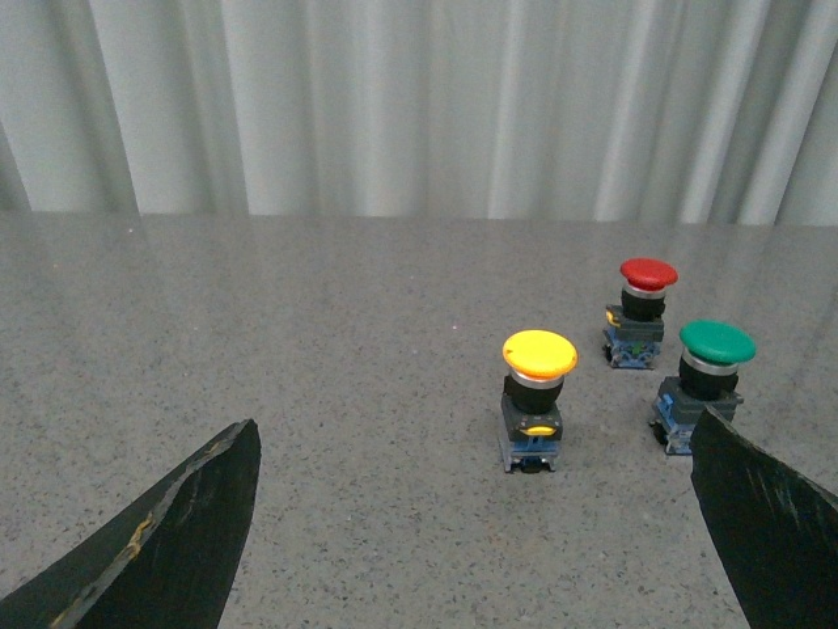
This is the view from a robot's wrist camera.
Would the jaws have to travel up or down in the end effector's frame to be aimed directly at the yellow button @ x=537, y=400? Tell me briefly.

Move down.

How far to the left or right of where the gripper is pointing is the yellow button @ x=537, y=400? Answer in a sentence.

The left/right gap between the gripper fingers and the yellow button @ x=537, y=400 measures 54 mm to the right.

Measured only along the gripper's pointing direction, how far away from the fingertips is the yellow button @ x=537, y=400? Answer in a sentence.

Counting only the direction the gripper points, the yellow button @ x=537, y=400 is ahead of the jaw tips by 142 mm.

